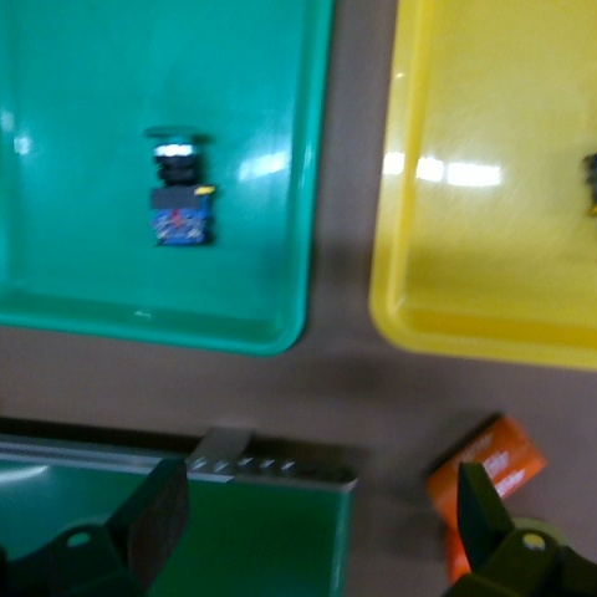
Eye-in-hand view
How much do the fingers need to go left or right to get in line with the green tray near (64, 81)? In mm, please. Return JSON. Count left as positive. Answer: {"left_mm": 196}
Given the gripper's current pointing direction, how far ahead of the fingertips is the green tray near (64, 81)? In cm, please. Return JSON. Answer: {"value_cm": 19.9}
